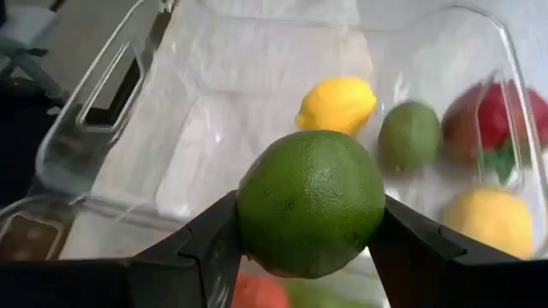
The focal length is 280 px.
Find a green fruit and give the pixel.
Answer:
[410, 135]

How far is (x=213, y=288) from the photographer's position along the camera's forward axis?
2.77 inches

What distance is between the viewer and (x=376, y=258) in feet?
0.30

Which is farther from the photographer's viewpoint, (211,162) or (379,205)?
(211,162)

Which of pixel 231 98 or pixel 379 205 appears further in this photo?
pixel 231 98

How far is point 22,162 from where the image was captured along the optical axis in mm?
237

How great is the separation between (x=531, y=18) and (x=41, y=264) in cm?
38.6

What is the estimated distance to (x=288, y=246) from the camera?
0.08 metres

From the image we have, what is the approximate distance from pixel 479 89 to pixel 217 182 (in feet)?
0.71

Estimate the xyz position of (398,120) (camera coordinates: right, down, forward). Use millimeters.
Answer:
(94, -28, 213)

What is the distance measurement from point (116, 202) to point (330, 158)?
19.9cm

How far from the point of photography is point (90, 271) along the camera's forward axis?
0.121ft

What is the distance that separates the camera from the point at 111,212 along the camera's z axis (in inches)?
8.53

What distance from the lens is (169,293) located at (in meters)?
0.05

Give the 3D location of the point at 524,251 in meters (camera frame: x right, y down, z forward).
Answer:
(0.150, 0.057, 0.167)

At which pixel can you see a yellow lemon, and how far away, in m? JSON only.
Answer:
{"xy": [336, 103], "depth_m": 0.216}

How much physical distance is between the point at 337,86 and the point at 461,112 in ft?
0.32

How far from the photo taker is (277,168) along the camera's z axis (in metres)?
0.08

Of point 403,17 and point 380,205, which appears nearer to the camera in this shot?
point 380,205
